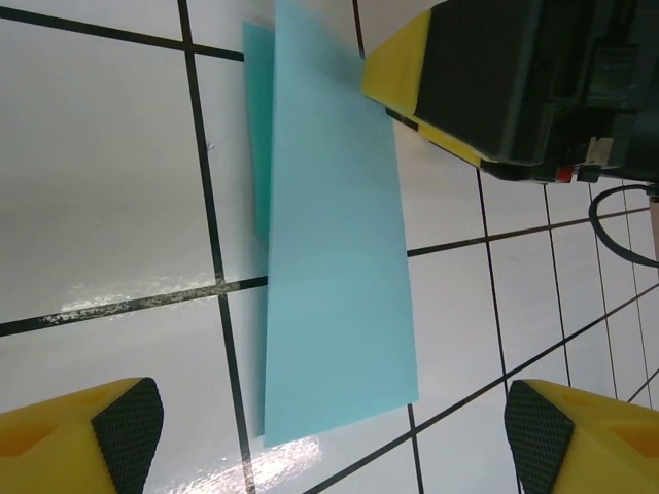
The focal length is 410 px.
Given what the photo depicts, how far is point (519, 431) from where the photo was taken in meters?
0.086

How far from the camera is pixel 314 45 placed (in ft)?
0.673

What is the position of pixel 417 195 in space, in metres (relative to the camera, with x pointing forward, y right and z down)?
(0.246, 0.054, -0.033)

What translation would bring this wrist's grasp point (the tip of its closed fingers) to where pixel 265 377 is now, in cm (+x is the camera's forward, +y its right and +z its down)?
(8.2, -2.8, 2.1)

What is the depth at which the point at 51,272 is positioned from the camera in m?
0.132

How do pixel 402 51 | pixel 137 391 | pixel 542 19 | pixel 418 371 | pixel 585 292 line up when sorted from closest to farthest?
1. pixel 137 391
2. pixel 542 19
3. pixel 402 51
4. pixel 418 371
5. pixel 585 292

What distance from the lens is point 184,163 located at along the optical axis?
0.530ft

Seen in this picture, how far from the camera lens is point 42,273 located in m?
0.131

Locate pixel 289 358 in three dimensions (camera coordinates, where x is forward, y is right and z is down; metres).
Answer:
(0.184, -0.017, 0.049)

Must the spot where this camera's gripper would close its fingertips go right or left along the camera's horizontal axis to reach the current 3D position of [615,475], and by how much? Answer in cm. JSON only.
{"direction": "right", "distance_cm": 4.1}

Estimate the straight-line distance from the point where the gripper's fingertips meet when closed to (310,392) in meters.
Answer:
0.102

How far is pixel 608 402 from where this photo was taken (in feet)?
0.249

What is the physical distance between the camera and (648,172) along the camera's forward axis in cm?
16.0

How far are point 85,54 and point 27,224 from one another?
64 mm

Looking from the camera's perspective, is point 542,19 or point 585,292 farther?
point 585,292

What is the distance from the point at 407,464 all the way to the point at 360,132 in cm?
18.5

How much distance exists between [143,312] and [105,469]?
82 millimetres

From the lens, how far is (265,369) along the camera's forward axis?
176 millimetres

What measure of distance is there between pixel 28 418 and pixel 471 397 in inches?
9.91

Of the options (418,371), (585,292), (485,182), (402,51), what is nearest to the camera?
(402,51)

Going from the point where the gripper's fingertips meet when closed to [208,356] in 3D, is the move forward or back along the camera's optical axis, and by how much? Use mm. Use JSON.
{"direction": "forward", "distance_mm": 68}

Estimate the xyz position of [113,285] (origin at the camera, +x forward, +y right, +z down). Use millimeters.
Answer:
(143, -76, 13)

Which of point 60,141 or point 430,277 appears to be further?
point 430,277

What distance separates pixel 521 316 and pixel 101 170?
0.965 ft

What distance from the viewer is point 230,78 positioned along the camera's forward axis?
17.6 cm

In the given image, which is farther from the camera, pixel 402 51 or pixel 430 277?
pixel 430 277

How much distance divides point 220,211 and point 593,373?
391 mm
